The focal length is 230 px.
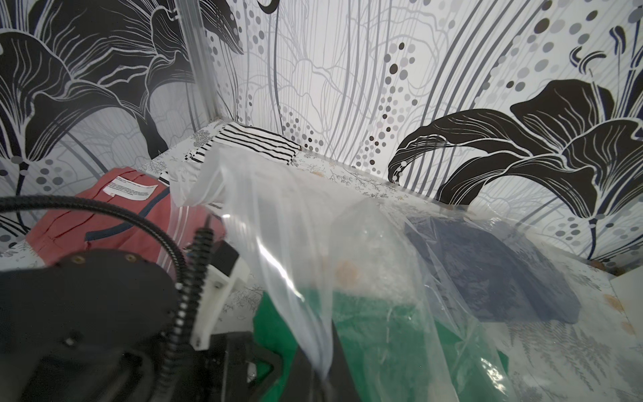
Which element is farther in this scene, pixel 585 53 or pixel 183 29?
pixel 183 29

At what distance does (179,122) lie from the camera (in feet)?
1.937

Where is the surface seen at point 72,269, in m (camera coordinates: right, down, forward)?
(-0.109, 0.028, 0.100)

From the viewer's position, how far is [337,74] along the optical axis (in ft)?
1.544

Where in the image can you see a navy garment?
[504, 272]

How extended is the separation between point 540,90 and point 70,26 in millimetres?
749

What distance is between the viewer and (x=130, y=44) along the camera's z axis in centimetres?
43.7

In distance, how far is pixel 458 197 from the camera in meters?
0.508

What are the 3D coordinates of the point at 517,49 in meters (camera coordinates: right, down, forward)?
(0.299, -0.213, 0.339)

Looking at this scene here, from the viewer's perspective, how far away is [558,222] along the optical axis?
1.479 feet

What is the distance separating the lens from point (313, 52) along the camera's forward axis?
46.4cm

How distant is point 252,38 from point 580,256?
818 mm

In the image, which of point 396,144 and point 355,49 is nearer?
point 355,49

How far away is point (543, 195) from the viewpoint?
436mm

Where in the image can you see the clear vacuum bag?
(313,226)

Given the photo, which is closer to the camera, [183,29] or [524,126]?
[524,126]

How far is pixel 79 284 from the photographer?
10.1 centimetres

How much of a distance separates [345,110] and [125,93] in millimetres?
458

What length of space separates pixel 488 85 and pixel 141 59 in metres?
0.661
